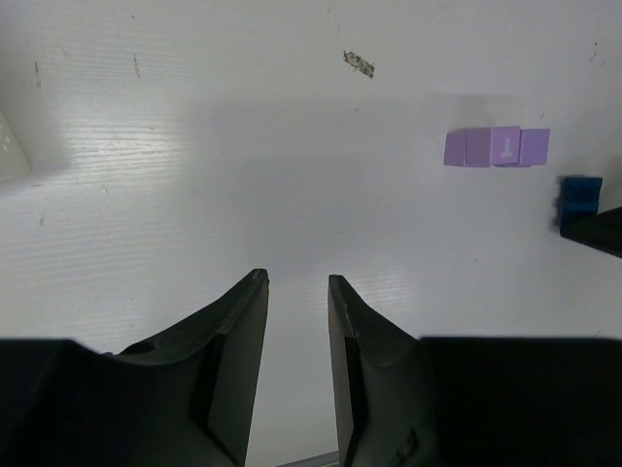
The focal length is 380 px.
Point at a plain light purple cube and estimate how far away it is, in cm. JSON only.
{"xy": [491, 146], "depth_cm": 30.6}
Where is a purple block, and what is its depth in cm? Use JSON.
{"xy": [457, 140], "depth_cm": 34.5}
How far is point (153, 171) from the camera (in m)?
0.29
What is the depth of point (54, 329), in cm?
29.8
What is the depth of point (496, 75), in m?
0.36
